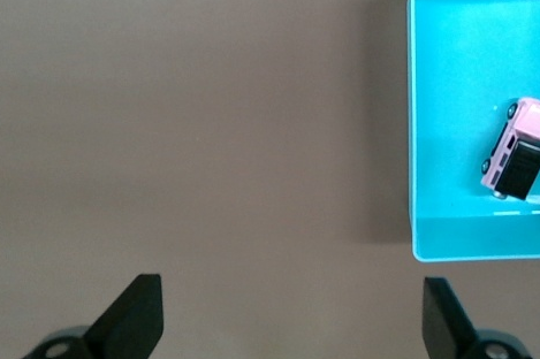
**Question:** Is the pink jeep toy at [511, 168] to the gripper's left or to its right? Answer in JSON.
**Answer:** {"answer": "right"}

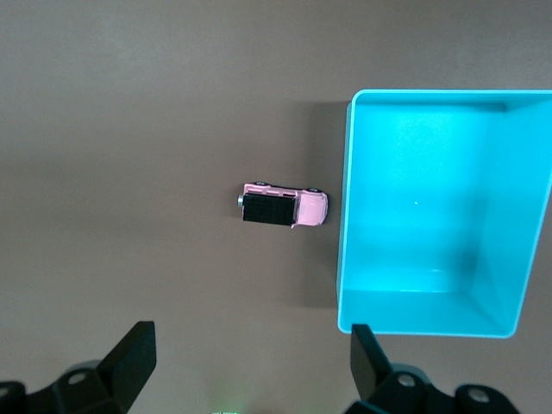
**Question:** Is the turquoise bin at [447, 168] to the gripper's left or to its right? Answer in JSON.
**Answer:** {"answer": "right"}

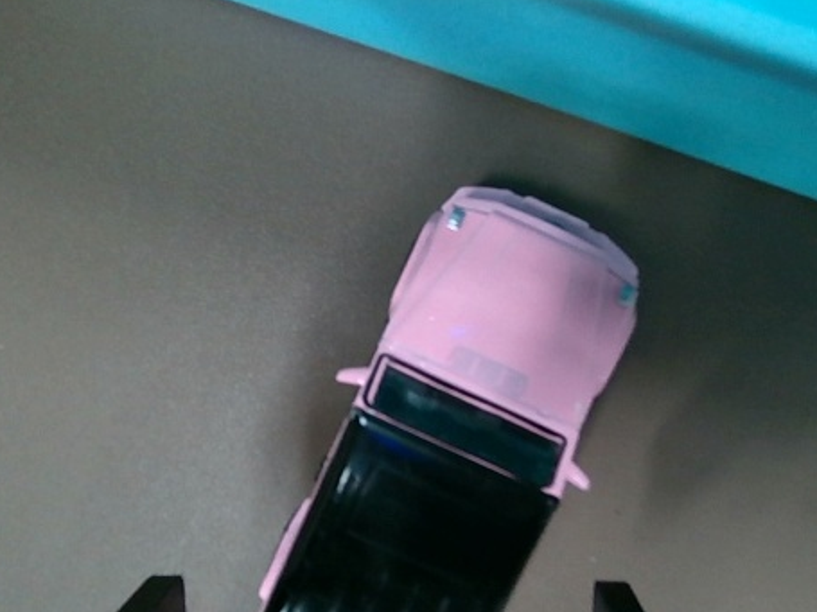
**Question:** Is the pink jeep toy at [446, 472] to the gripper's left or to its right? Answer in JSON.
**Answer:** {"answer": "right"}

